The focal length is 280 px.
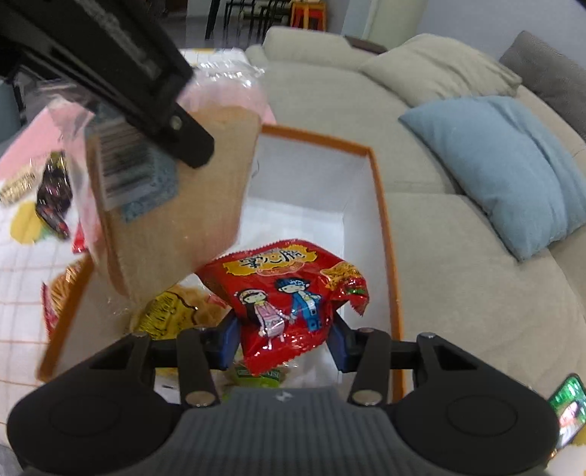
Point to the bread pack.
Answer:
(179,205)

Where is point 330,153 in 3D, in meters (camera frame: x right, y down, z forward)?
(0.041, -0.092, 0.298)

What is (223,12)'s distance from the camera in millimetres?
2901

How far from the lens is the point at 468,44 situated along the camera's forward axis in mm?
874

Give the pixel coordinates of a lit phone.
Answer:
(568, 408)

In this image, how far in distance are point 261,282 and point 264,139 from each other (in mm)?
205

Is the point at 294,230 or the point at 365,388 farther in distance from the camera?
the point at 294,230

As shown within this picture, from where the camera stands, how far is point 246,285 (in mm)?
129

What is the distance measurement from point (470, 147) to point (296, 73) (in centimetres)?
55.5

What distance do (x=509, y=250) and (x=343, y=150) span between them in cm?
33.1

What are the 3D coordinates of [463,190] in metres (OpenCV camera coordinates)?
(0.339, -0.097, 0.485)

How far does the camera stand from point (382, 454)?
0.122 feet

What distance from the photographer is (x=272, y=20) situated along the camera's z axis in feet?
9.205

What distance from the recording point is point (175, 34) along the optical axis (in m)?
2.673

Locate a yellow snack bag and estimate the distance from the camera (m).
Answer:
(172, 311), 0.220 m

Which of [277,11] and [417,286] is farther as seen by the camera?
[277,11]

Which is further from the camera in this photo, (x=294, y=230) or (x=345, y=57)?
(x=345, y=57)

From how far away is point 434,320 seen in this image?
281mm

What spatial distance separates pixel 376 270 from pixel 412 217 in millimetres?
213

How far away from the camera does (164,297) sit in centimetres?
22.8
